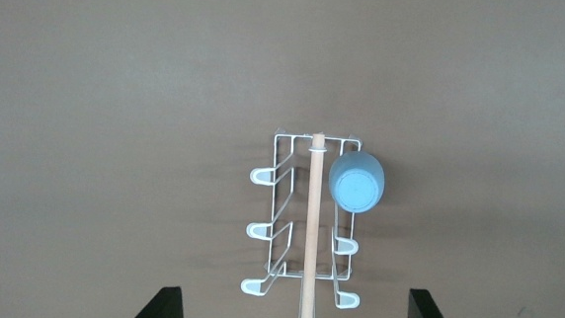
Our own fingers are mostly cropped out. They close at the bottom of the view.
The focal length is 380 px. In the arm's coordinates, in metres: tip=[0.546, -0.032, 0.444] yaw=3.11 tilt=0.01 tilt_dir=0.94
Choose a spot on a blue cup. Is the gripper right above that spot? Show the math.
Blue cup: at (357, 175)
Spot straight below the gripper: (311, 199)
Error right in the picture ≈ 0.053 m
Error up in the picture ≈ 0.023 m
Picture right, in the arm's axes = (cos(yaw), sin(yaw)) = (cos(3.11), sin(3.11)) = (-1.000, 0.032)
Picture up, in the arm's axes = (-sin(yaw), cos(yaw)) = (-0.032, -1.000)
Move = error right × picture right + error up × picture up = 0.053 × (-1.000, 0.032) + 0.023 × (-0.032, -1.000) = (-0.054, -0.021) m
Goal = tip + move = (0.546, -0.032) + (-0.054, -0.021) = (0.492, -0.053) m
Distance to move = √((-0.054)² + (-0.021)²) = 0.058 m
Lined up (within 0.02 m)? 0.058 ≥ 0.02, so no
